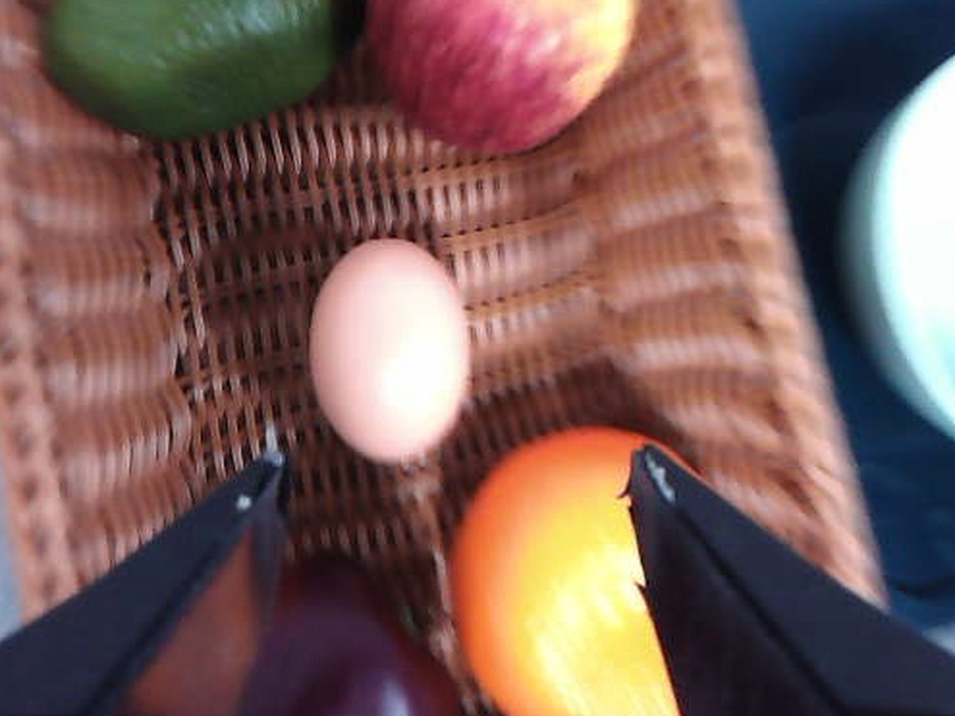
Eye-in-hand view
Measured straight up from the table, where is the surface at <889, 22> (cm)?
0.0
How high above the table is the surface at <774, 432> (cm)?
5.7
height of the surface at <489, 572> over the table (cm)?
6.0
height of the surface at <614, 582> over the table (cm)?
7.2
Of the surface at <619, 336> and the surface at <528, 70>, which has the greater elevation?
surface at <528, 70>
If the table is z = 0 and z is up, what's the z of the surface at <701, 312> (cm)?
4.5
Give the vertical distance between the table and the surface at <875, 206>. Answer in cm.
5.3
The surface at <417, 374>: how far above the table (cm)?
5.1
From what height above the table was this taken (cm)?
27.9
